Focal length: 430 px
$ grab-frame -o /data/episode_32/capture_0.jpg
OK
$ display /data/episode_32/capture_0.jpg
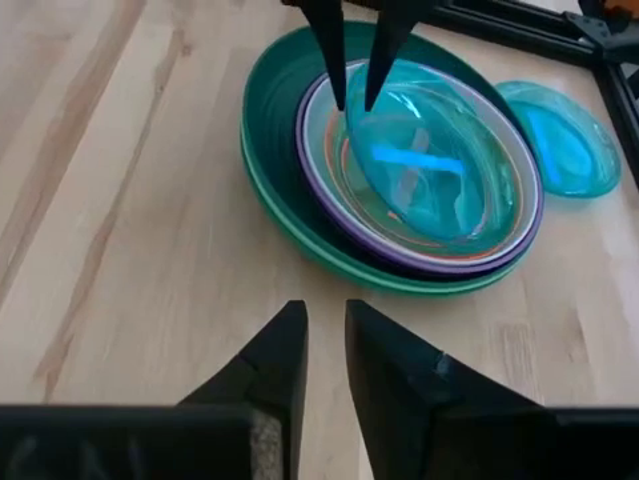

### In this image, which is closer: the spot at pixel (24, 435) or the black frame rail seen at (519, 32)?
spot at pixel (24, 435)

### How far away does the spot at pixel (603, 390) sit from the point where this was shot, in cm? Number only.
34.3

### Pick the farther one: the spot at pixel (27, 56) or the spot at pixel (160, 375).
spot at pixel (27, 56)

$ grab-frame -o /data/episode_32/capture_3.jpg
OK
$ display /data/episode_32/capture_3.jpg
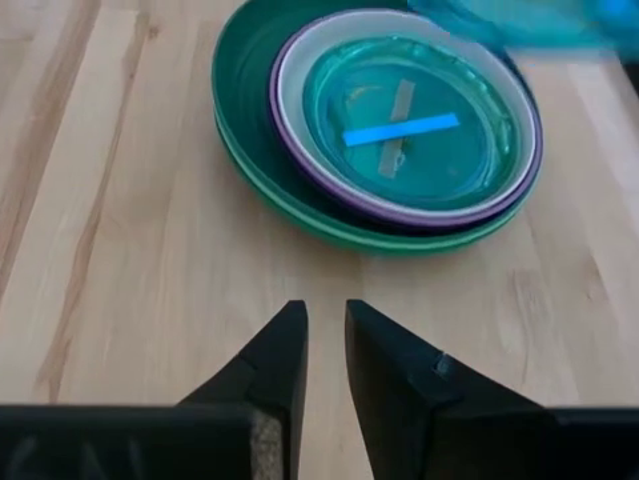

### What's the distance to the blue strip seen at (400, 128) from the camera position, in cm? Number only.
31.8

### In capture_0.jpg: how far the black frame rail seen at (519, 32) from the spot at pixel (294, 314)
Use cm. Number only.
57.9

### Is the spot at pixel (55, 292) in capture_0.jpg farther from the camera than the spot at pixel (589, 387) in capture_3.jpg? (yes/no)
no

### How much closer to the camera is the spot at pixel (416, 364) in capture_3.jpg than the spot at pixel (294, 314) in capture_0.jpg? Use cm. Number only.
2.3

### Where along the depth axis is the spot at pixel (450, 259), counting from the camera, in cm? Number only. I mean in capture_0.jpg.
28.9

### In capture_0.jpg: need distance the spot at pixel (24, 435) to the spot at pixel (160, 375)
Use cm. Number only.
24.5

